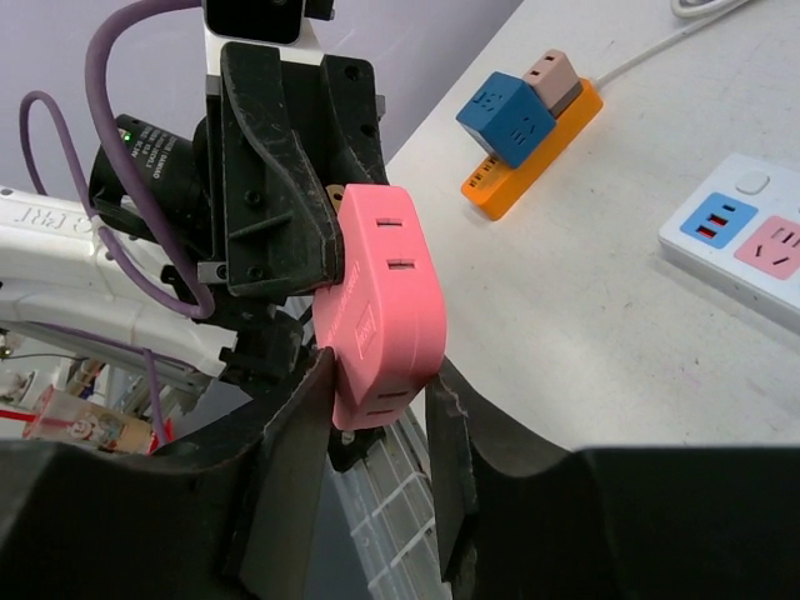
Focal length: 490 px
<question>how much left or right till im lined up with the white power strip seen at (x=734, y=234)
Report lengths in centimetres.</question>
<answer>right by 22.0 cm</answer>
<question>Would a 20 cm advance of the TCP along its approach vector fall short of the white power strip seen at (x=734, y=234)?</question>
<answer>no</answer>
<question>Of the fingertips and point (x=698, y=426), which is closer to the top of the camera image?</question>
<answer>the fingertips</answer>
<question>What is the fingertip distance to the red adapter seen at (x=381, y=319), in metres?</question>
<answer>0.040 m</answer>
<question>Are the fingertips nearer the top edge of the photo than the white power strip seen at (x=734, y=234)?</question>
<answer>no</answer>
